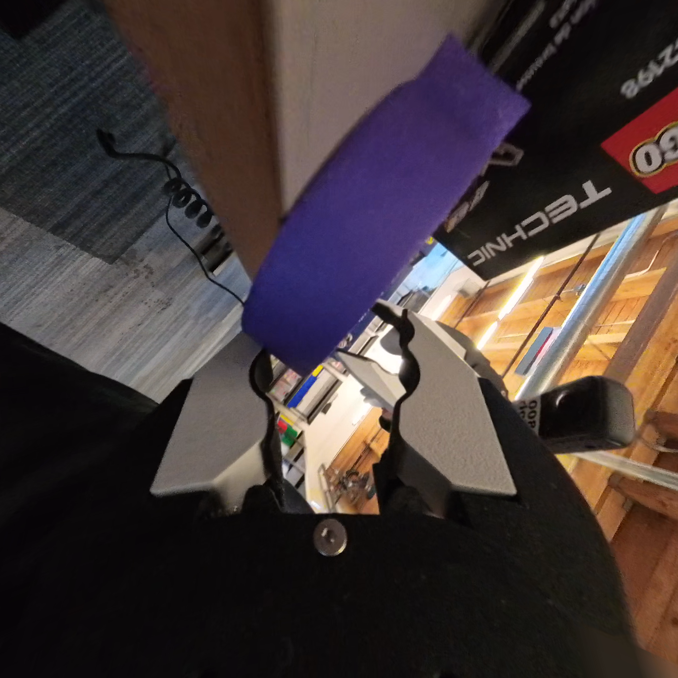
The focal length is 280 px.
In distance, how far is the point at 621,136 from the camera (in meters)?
0.099

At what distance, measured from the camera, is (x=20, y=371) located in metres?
0.224

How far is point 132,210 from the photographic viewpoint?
910 mm

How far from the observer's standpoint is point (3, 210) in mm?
629

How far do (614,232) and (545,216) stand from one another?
5844mm

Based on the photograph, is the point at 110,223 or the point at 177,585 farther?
the point at 110,223

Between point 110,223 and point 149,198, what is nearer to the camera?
point 110,223

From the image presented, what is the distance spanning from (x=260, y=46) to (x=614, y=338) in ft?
13.764

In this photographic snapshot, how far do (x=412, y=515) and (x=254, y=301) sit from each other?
2.48 inches

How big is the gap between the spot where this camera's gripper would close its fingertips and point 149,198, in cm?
109.7

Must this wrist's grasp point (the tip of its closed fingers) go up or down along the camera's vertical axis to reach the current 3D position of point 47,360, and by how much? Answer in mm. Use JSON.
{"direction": "down", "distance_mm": 33}

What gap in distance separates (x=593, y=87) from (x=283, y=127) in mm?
121

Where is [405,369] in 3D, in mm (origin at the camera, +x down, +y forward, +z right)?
(11, 107, 25)

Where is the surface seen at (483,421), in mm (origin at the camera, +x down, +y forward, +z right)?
(22, 76, 39)

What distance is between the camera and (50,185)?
26.44 inches

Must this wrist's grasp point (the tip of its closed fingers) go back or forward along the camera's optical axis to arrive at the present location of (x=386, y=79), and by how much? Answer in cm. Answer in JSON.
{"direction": "back", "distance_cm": 10.0}

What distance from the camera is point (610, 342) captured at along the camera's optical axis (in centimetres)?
304.4

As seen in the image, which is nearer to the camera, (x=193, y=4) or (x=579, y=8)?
(x=193, y=4)

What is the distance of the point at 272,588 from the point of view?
44 millimetres

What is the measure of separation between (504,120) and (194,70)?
64 millimetres

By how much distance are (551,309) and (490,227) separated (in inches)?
209.75

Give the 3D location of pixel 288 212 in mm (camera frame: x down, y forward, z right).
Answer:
(-27, 60, -11)

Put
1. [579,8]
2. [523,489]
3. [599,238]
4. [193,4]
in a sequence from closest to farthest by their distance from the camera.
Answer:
[193,4]
[523,489]
[579,8]
[599,238]

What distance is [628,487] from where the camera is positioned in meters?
2.124

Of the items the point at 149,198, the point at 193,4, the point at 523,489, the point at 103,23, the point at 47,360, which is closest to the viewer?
the point at 193,4

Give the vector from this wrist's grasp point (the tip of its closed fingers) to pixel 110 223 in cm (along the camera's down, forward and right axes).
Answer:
(-34.1, 72.5, -70.4)

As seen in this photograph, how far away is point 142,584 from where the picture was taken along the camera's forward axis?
0.045 meters
